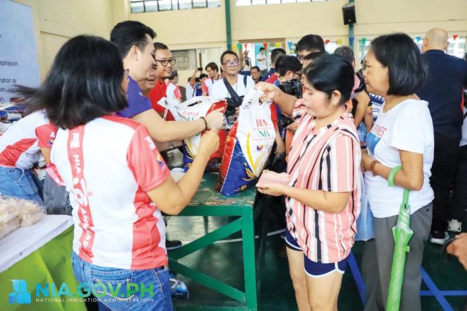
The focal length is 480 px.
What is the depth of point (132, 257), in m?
1.61
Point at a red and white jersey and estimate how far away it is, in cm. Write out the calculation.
Location: (113, 193)
Edges: (95, 119), (133, 268)
Size in pixels = √((133 - 95)² + (268 - 119)²) = 154 px
True size ≈ 50.8 cm
Depth = focal length × true size / size in pixels = 480 × 50.8 / 154 = 158.3 cm
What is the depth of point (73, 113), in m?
1.51
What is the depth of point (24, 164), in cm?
261.4
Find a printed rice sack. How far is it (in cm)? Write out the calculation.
Location: (247, 145)
Edges: (231, 195), (262, 93)
Size in pixels = √((262 - 231)² + (195 - 93)²) = 107 px
True size ≈ 47.4 cm
Depth = focal length × true size / size in pixels = 480 × 47.4 / 107 = 212.6 cm
